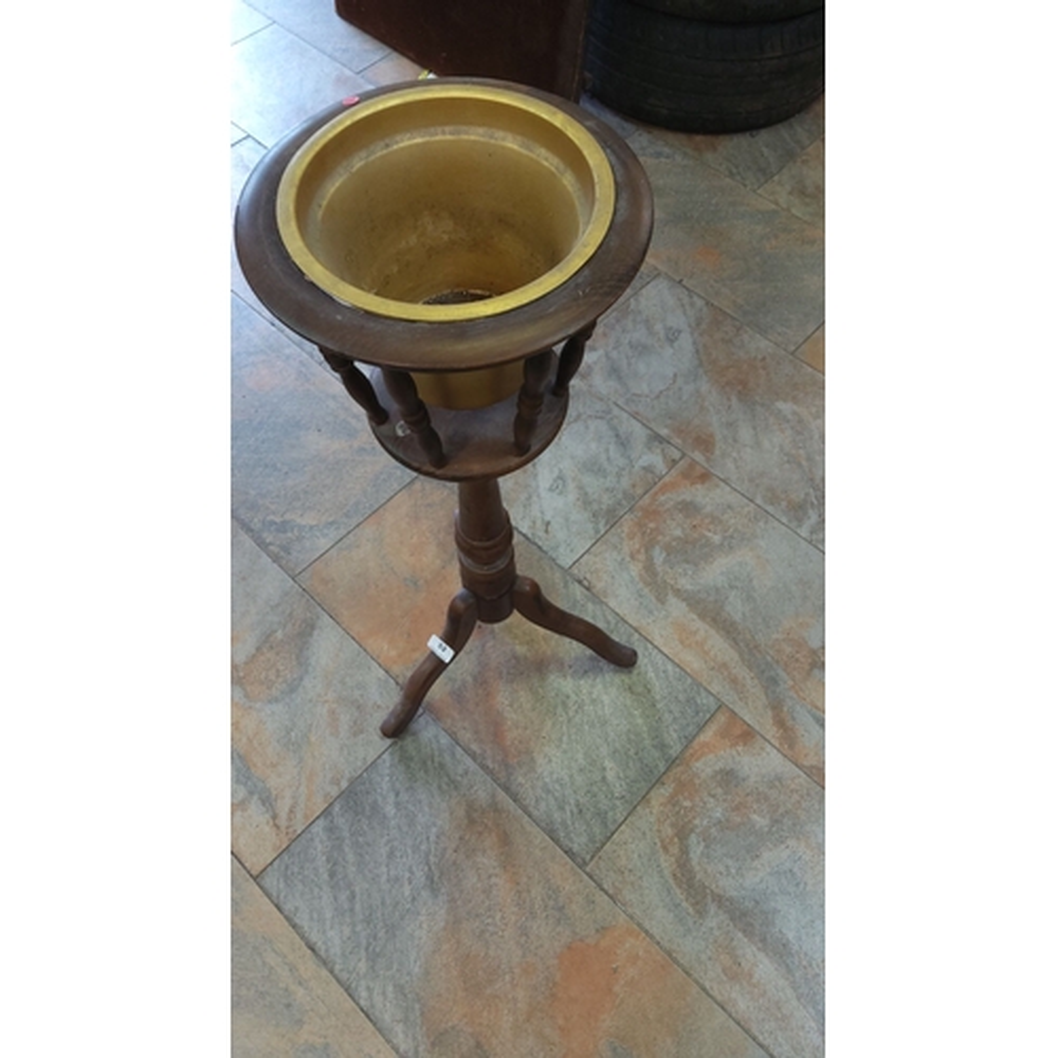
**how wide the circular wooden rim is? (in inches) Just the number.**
11.9

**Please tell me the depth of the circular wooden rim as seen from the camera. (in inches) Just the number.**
36.5

